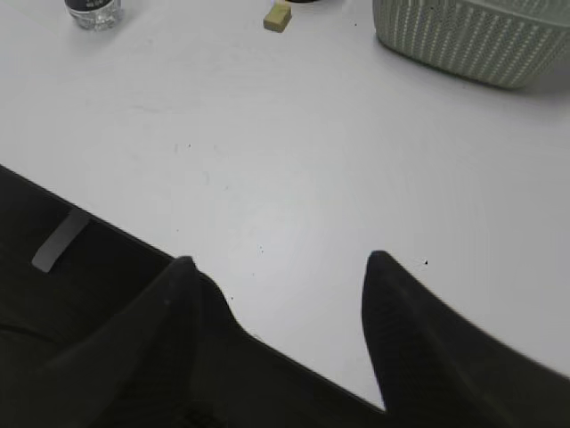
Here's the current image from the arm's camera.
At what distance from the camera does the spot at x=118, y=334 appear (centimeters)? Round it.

8 centimeters

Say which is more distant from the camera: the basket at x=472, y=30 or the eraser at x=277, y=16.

The eraser

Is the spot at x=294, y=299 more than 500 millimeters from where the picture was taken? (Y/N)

N

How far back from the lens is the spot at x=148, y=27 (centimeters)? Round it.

50 centimeters

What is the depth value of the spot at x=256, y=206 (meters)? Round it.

0.38 meters

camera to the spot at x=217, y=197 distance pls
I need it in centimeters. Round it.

39 centimeters

